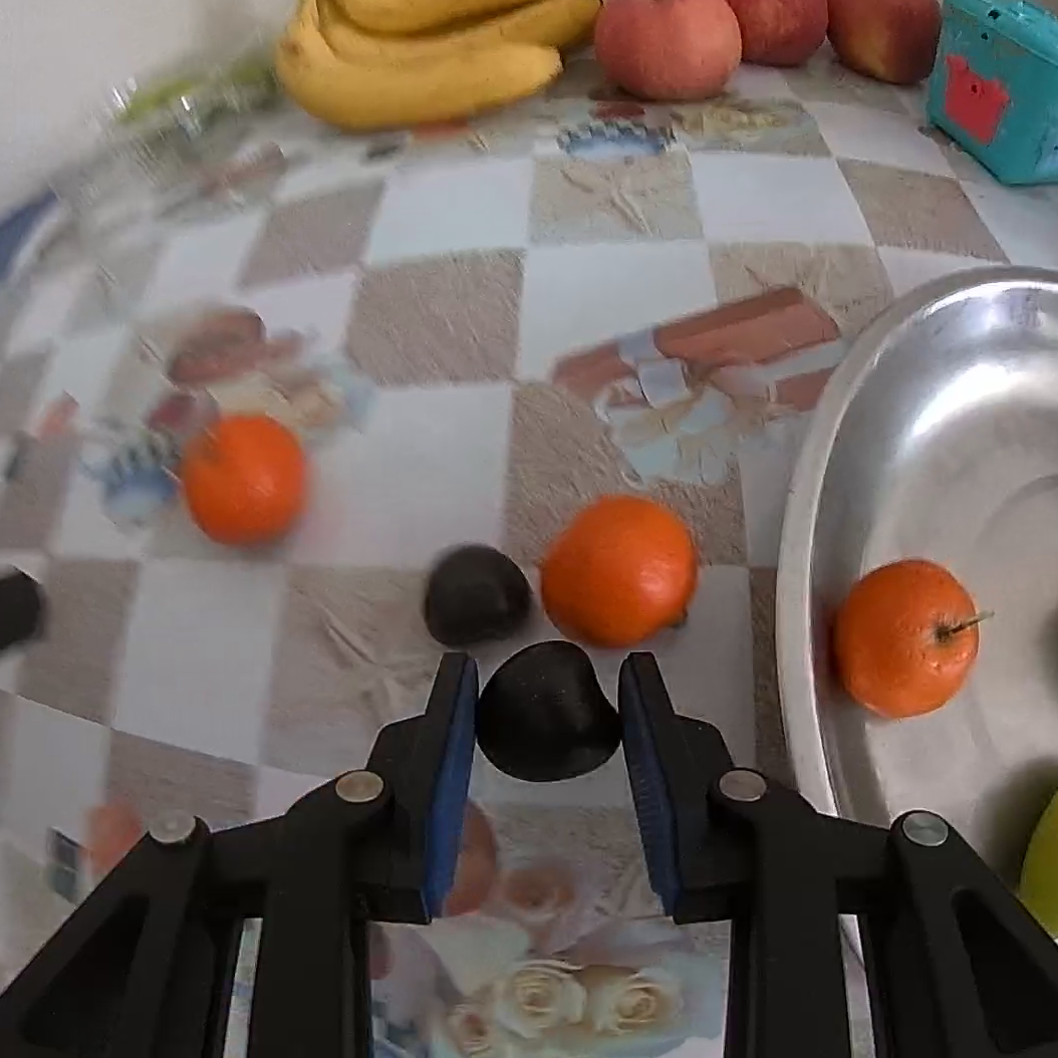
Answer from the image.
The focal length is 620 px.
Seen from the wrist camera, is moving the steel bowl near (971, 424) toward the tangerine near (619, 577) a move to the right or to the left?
Left
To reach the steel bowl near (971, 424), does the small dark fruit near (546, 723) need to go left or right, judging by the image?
Right
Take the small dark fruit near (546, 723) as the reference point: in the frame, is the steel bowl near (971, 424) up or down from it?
Up
